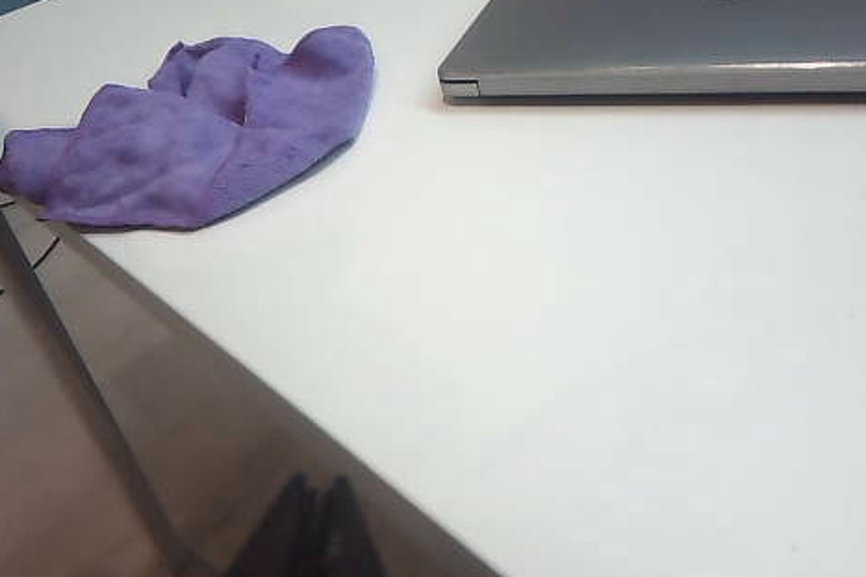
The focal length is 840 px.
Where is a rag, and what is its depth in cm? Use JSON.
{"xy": [199, 130], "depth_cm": 48.2}
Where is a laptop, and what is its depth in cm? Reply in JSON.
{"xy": [725, 10], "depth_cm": 48.3}
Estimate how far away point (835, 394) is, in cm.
26.8
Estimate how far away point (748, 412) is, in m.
0.268
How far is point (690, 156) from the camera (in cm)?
39.9
